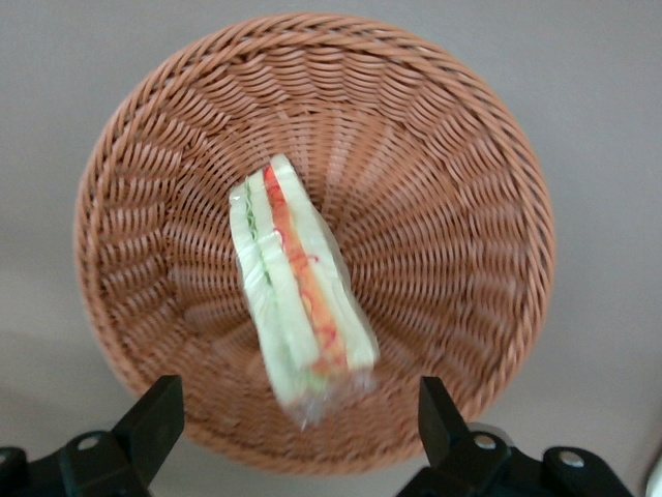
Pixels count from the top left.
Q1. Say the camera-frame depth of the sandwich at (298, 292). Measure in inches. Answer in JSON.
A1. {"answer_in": 7.7}

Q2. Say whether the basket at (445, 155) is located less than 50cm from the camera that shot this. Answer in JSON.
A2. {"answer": true}

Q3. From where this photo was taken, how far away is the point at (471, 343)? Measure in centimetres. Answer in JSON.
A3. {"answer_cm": 28.1}

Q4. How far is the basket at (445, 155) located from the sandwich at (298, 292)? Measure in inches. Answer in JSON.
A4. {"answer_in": 5.5}

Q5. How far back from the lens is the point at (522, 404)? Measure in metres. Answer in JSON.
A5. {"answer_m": 0.327}

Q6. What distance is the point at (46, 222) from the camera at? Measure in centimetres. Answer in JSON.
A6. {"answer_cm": 30.2}

